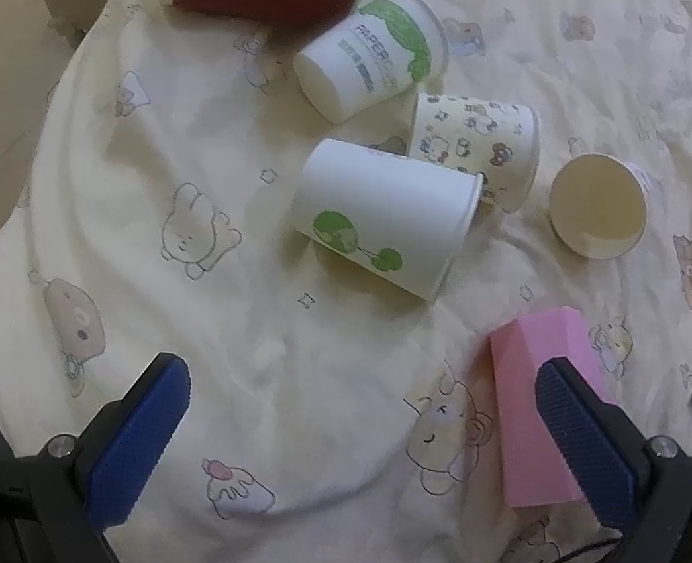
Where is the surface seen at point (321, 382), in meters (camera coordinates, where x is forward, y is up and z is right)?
(0.183, -0.047, -0.011)

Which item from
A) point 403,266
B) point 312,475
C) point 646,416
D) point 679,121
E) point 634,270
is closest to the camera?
point 312,475

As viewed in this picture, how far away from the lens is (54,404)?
5.54 inches

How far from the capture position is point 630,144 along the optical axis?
29.2 cm

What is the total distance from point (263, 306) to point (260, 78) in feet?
0.499

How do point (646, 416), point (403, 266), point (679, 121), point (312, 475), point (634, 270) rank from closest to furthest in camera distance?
point (312, 475) → point (403, 266) → point (646, 416) → point (634, 270) → point (679, 121)

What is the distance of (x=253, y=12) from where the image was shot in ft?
0.713

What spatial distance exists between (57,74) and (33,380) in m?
1.018

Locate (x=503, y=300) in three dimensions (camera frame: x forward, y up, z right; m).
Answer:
(0.226, -0.012, 0.092)

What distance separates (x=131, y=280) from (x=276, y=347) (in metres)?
0.076

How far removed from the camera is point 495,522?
187 mm

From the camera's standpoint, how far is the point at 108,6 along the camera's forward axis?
219 millimetres

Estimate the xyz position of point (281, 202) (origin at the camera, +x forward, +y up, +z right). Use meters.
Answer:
(0.226, 0.044, -0.037)

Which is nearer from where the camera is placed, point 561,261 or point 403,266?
point 403,266

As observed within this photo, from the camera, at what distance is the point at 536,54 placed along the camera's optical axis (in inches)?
11.77

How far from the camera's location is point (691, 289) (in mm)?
261

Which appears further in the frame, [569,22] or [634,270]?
[569,22]

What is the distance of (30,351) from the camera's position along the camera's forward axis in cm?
15.2

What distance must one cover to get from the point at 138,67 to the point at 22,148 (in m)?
0.854

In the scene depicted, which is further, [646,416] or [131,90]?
[646,416]

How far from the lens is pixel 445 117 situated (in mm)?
200

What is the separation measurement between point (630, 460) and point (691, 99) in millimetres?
511

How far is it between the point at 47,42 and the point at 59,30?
0.165m
